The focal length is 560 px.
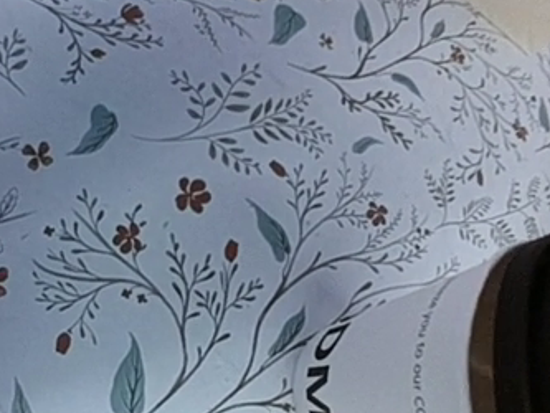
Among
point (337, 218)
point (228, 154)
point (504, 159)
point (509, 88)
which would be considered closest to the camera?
point (228, 154)

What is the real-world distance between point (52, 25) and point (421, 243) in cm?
22.1

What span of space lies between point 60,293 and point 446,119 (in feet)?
0.856

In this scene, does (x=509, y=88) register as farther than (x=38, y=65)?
Yes

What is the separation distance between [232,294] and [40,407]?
93 mm

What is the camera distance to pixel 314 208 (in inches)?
10.82

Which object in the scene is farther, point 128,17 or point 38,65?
point 128,17

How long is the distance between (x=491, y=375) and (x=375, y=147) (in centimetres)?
18.7

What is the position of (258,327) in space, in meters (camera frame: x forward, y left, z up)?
(0.240, 0.007, -0.052)

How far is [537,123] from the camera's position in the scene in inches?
16.55

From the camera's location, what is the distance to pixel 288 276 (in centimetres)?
25.5

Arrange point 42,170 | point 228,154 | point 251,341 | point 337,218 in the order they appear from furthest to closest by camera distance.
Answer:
point 337,218
point 228,154
point 251,341
point 42,170

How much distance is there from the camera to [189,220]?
23.7 cm

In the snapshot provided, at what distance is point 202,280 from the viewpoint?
233 millimetres

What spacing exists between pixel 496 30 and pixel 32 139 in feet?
1.233

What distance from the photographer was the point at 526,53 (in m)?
0.446

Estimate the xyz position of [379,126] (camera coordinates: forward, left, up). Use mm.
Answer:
(316, -60, 45)

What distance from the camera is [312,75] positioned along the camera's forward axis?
30.1 cm

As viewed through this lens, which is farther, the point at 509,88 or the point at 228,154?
the point at 509,88

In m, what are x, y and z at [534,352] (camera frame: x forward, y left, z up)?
(0.134, -0.069, -0.037)

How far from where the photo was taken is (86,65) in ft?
0.763

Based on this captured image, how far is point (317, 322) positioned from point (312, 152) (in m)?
0.085

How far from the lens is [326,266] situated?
268mm
